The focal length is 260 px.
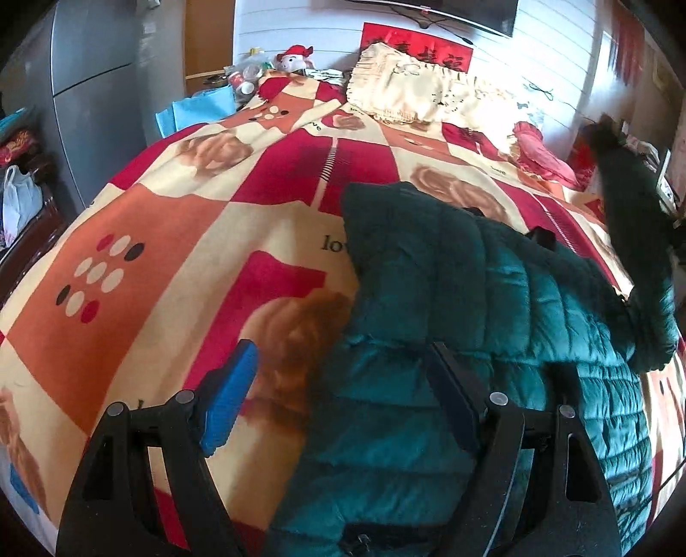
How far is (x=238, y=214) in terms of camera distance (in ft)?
1.060

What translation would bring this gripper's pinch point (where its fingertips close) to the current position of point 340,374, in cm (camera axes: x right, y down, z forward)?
(0.1, 3.0, 4.2)

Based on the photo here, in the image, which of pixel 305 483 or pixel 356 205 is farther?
pixel 356 205

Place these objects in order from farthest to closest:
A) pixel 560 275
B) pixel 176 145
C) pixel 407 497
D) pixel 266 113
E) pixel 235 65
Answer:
pixel 235 65
pixel 266 113
pixel 176 145
pixel 560 275
pixel 407 497

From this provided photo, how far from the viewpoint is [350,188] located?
0.890 ft

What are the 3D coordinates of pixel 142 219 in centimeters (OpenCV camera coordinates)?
(-29.0, -8.9, 30.3)

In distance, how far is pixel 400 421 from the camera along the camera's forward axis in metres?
0.152

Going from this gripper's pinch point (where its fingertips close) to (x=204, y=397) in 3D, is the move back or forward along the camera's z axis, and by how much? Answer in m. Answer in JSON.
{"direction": "back", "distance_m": 0.059}

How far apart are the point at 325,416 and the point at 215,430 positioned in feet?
0.340

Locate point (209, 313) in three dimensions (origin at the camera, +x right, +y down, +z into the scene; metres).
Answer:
(-0.119, 0.031, 0.219)

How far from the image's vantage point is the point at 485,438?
58 mm

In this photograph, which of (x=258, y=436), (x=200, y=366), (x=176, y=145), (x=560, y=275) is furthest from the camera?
(x=176, y=145)

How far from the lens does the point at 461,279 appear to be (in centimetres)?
20.3

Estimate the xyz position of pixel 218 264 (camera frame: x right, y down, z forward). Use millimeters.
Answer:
(-131, -17, 263)

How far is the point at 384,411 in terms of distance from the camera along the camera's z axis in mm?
156

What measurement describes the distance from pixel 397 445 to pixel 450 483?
4.9 centimetres

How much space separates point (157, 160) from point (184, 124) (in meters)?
0.495

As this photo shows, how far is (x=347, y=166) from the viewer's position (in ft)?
1.449

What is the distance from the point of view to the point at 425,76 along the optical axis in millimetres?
786

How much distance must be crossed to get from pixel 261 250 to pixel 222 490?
232 millimetres

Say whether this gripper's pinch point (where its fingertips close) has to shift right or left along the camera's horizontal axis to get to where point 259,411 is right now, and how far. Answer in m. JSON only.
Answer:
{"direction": "left", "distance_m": 0.059}

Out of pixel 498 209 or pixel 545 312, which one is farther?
pixel 498 209

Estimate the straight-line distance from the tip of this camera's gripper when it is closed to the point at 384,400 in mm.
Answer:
62

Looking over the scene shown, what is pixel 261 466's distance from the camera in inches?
5.69

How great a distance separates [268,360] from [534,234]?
42.3cm

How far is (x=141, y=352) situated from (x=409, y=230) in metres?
0.269

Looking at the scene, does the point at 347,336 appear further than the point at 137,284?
No
